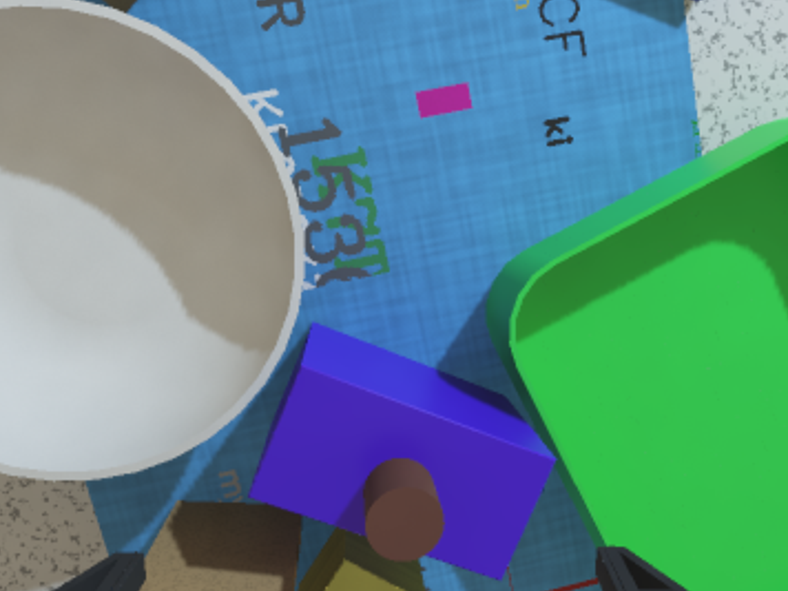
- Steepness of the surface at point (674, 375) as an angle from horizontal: 0°
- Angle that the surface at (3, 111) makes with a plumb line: 51°
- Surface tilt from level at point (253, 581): 90°
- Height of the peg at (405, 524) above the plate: 0.020 meters
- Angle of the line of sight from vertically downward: 9°
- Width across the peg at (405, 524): 0.021 meters
